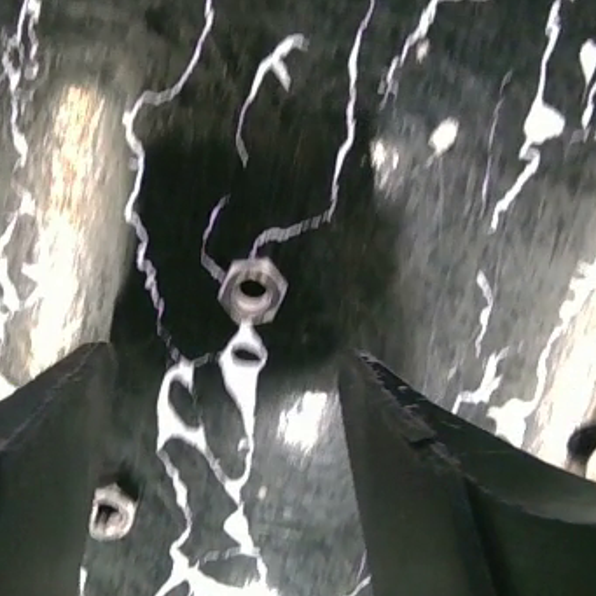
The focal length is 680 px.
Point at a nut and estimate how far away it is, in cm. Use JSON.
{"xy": [252, 292], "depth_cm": 15.6}
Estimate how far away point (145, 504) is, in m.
0.173
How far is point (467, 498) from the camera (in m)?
0.075
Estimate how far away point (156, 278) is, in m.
0.156
